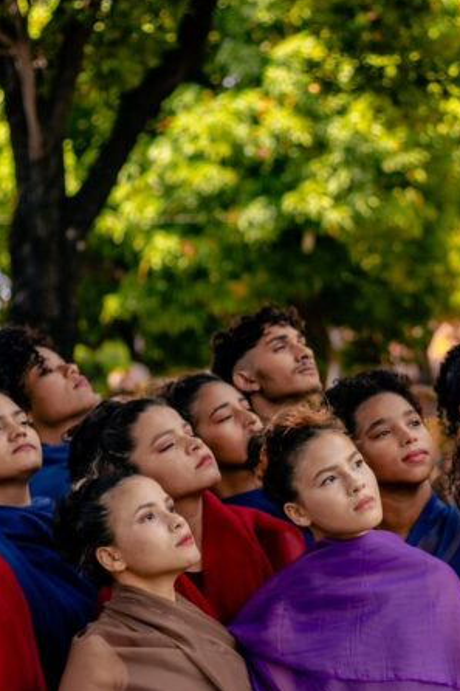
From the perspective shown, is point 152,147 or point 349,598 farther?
point 152,147

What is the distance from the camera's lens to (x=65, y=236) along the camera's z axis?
10.1 meters

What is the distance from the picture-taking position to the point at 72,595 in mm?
4127

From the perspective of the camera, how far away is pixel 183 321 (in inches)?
881

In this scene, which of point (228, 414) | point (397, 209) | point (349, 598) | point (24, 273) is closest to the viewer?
point (349, 598)

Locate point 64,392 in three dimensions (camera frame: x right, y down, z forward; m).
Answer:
(-0.41, 0.12, 4.90)

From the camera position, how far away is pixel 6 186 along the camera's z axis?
944 inches

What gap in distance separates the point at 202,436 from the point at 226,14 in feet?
56.1

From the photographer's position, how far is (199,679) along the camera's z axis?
3.66 meters

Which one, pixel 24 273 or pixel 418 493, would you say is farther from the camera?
pixel 24 273

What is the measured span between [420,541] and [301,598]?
48 centimetres

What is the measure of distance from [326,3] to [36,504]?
839 cm

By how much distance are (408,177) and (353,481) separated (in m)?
17.4

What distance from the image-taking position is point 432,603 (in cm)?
372

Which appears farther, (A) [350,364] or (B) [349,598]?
(A) [350,364]

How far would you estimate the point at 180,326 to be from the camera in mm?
22454

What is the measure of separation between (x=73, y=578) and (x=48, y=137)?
238 inches

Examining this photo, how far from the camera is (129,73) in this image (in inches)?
463

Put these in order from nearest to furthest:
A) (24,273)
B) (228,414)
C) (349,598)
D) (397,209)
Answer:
(349,598) < (228,414) < (24,273) < (397,209)

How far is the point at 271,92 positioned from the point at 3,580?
17573 mm

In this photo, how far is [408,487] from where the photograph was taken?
4.19m

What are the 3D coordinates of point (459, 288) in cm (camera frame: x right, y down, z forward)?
(322, -80, 2728)

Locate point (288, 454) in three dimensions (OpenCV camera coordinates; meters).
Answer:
(0.12, 0.22, 3.87)
